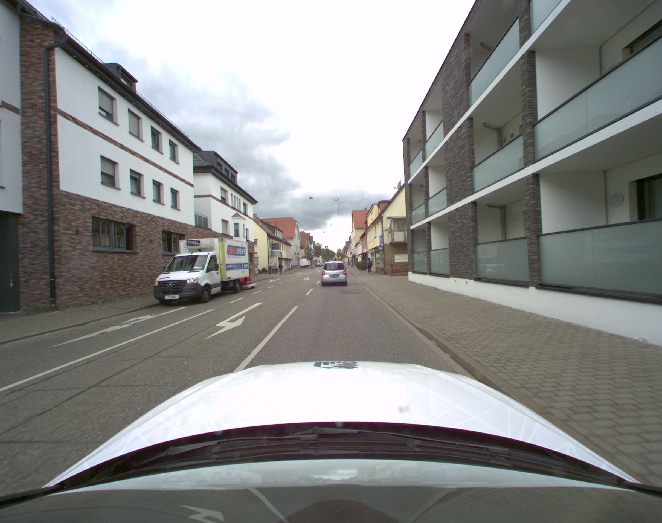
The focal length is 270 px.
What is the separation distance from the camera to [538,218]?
6.29 meters

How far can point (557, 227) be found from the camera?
629 centimetres

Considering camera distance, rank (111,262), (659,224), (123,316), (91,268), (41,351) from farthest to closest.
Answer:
(111,262)
(91,268)
(123,316)
(41,351)
(659,224)

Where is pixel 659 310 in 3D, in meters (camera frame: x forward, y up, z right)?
(3.88, -0.71, 4.83)

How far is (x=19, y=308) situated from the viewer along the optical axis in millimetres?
9591

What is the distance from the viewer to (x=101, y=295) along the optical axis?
11175mm

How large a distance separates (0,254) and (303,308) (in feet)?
35.8

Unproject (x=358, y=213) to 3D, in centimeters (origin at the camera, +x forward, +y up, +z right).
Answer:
(7226, 1280, 755)

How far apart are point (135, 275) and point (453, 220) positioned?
49.0 feet

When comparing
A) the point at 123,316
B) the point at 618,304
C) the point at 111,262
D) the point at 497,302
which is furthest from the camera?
the point at 111,262

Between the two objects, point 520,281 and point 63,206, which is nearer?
point 520,281

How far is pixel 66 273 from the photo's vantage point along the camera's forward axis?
32.0ft

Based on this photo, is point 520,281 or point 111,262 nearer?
point 520,281

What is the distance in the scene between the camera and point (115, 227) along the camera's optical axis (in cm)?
1248

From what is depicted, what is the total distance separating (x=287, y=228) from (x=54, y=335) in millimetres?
63776

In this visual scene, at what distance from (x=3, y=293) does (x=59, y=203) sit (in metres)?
3.66

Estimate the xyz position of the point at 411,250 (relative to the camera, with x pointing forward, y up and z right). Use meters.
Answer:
(16.93, 0.67, 5.15)

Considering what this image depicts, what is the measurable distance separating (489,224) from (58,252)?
1595 centimetres

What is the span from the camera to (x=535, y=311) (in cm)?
637

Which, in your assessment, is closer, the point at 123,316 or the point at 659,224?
the point at 659,224

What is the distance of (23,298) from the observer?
9.70 metres

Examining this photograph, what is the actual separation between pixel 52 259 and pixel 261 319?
27.8ft

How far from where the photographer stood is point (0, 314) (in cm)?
946
